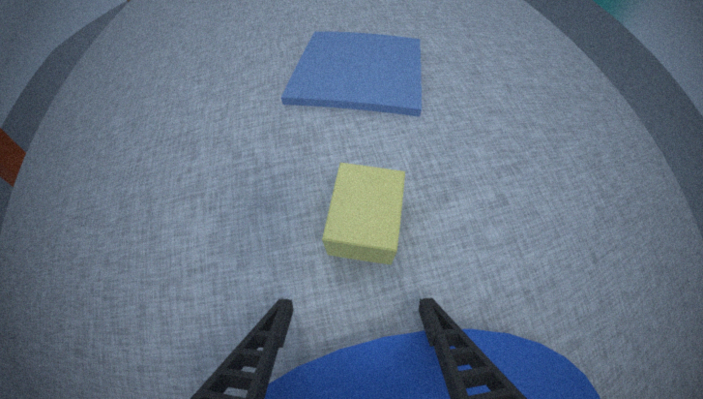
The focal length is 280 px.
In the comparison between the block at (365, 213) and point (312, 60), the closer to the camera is the block at (365, 213).
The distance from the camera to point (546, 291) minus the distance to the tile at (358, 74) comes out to -3 inches.
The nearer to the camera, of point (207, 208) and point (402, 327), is point (402, 327).
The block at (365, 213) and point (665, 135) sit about 98 inches from each other.
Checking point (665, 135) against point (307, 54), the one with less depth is point (307, 54).
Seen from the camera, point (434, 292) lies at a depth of 5 inches.
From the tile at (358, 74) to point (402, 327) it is 7 inches.
